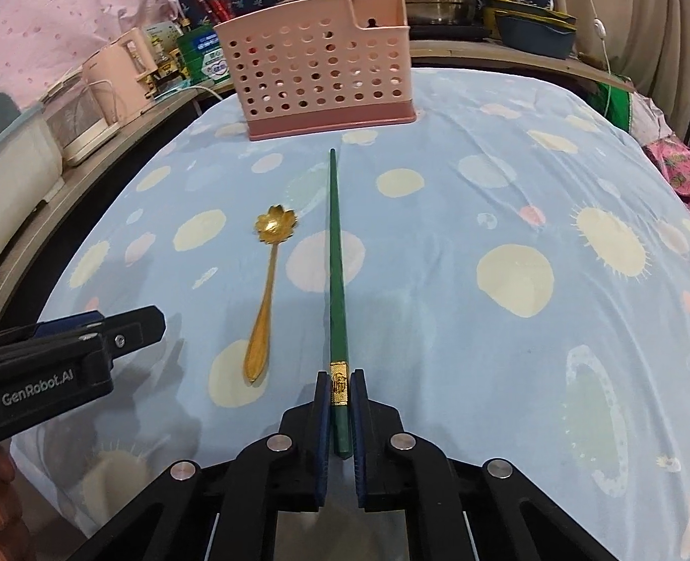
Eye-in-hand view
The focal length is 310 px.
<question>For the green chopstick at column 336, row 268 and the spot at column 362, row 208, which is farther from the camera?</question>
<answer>spot at column 362, row 208</answer>
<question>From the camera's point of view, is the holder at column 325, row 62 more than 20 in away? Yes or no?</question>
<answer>no</answer>
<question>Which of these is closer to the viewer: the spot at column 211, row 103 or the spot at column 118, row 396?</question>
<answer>spot at column 118, row 396</answer>
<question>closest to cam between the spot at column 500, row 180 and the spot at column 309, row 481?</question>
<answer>spot at column 309, row 481</answer>
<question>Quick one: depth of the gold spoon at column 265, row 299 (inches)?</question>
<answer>6.6</answer>
